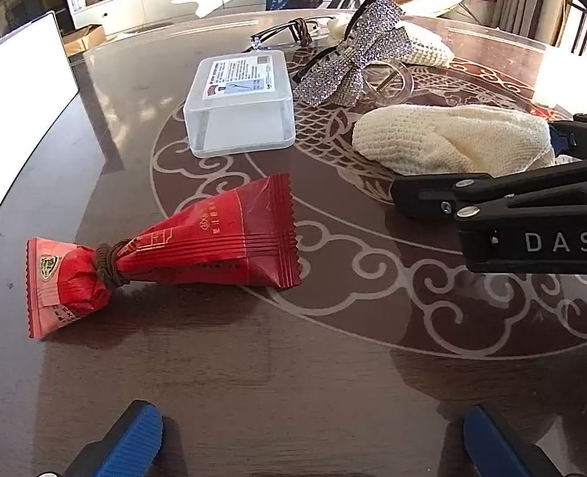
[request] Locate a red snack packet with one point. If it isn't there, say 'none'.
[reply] <178, 252>
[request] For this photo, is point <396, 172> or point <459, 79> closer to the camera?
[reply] point <396, 172>
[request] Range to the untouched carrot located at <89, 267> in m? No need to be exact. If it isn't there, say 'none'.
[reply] none
